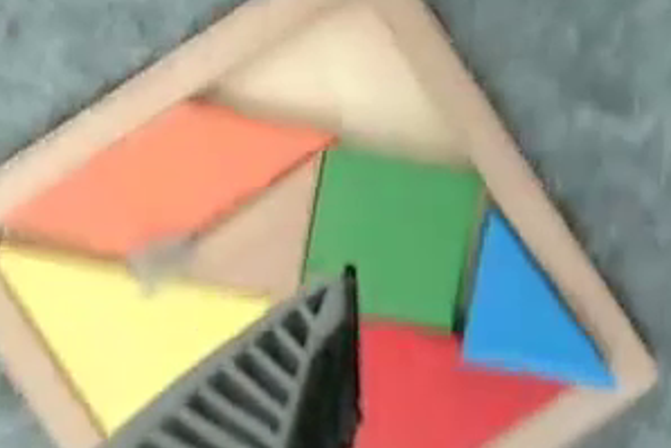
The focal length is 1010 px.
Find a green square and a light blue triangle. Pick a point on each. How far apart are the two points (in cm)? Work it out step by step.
Green square: at (392, 217), depth ≈ 22.4 cm
Light blue triangle: at (523, 329), depth ≈ 22.5 cm
Offset across the image ≈ 3.8 cm
Depth offset = 22.5 - 22.4 = 0.1 cm
Straight-line distance = √(offset across the image² + depth offset²) = √(3.8² + 0.1²) = 3.8 cm
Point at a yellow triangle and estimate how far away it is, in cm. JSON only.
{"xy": [122, 341], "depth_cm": 22.5}
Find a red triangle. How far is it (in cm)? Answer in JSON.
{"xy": [433, 408], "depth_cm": 22.6}
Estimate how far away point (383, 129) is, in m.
0.230
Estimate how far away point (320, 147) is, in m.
0.224
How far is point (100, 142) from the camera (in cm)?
22.4
